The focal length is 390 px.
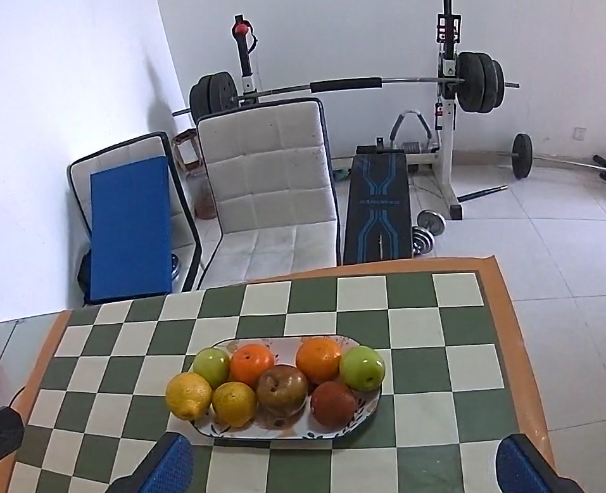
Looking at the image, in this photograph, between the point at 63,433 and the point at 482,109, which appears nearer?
the point at 63,433

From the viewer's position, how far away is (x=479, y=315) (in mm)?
552

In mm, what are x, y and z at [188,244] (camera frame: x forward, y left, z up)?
(1357, 408, 18)

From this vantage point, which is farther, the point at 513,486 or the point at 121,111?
the point at 121,111

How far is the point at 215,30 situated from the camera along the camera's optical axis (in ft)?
6.43

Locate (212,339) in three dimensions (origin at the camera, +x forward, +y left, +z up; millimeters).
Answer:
(607, 148, -145)

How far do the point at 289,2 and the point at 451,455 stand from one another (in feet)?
7.17

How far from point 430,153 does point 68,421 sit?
2181 millimetres

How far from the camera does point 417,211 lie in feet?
6.63

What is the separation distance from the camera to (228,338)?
0.60 metres

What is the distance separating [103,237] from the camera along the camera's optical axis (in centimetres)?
117.4

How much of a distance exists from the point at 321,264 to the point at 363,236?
22.91 inches

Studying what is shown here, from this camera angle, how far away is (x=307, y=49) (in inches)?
79.58

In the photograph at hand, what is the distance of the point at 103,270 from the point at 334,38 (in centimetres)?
167.7

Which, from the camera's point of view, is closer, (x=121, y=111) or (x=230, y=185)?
(x=230, y=185)

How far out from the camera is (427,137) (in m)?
2.19

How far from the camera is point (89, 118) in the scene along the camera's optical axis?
1343mm
